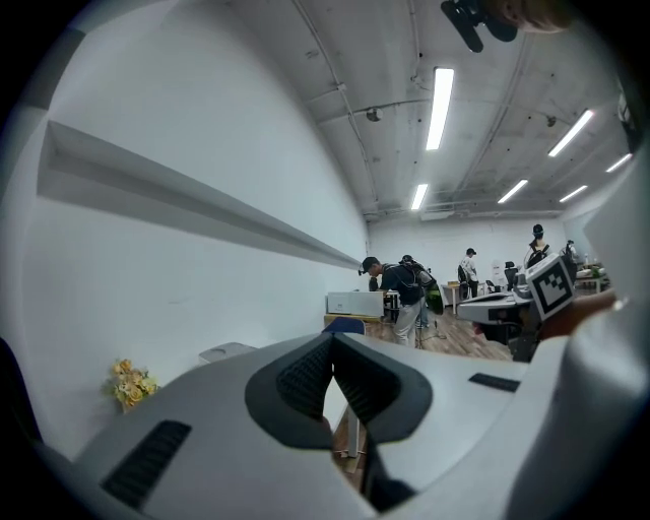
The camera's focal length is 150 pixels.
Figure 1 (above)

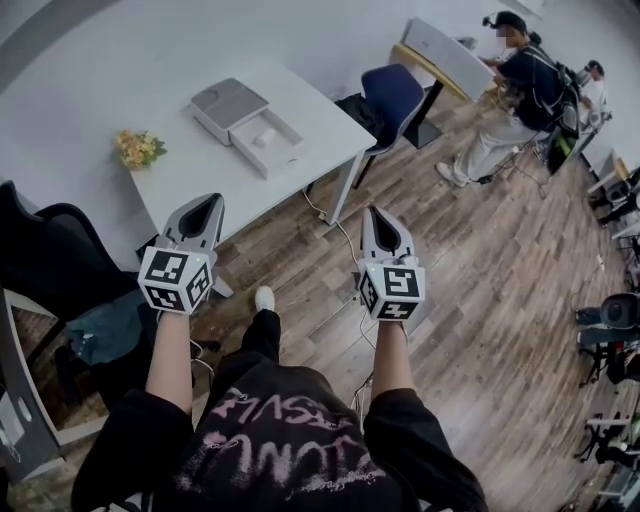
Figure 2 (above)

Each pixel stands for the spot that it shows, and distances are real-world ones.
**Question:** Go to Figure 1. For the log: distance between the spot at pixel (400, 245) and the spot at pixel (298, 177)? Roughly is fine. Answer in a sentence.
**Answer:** Measured point to point, the spot at pixel (400, 245) and the spot at pixel (298, 177) are 4.4 m apart.

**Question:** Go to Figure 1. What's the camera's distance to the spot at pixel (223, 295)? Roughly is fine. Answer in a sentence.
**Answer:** The estimated depth of the spot at pixel (223, 295) from the camera is 0.6 m.

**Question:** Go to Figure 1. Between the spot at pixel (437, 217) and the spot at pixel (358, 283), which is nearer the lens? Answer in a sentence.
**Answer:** Looking at the spot at pixel (358, 283) and the spot at pixel (437, 217), what sits nearer the lens is the spot at pixel (358, 283).

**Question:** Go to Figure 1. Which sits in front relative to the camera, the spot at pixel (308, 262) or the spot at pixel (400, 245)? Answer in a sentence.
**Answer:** Between the spot at pixel (308, 262) and the spot at pixel (400, 245), the one that comes first in depth is the spot at pixel (308, 262).

